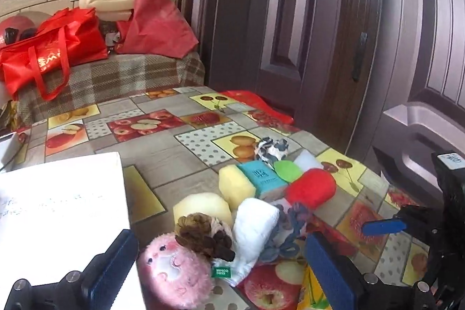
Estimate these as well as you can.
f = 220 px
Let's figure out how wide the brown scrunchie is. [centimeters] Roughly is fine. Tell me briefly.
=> About 5 centimeters.
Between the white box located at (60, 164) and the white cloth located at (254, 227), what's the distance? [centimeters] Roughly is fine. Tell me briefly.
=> Approximately 28 centimeters.
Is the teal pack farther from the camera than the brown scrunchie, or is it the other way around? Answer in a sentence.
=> The teal pack sits farther back.
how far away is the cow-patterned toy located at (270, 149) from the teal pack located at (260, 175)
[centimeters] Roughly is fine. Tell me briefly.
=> Around 6 centimeters.
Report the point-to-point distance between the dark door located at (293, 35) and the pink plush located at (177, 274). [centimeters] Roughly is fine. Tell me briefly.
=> About 85 centimeters apart.
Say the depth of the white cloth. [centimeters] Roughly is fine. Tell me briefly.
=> 19 centimeters, roughly.
